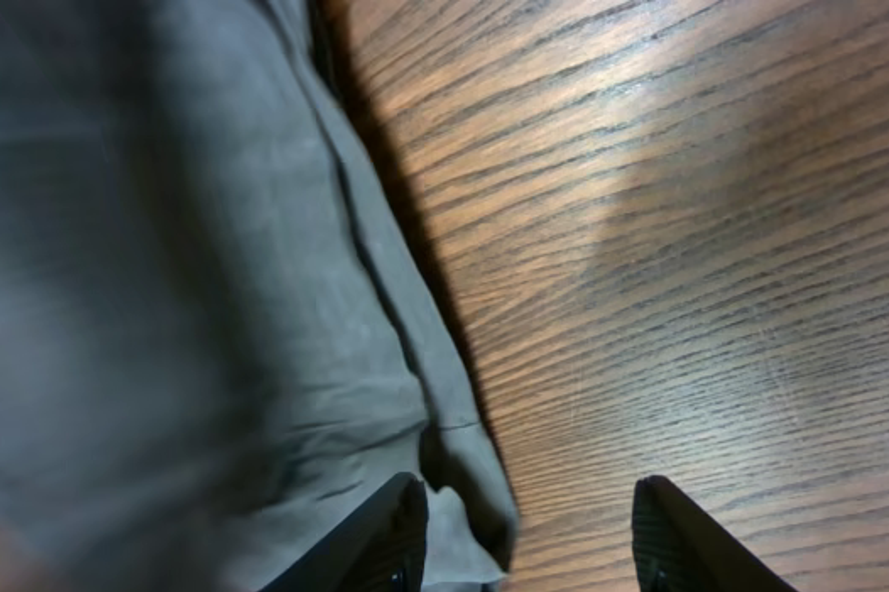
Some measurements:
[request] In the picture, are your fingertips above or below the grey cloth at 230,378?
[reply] below
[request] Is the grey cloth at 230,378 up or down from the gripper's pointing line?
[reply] down
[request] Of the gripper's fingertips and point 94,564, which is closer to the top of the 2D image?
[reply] the gripper's fingertips
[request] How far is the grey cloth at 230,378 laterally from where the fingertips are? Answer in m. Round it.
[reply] left by 0.12 m
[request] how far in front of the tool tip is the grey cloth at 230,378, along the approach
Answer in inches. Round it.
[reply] roughly 5 in
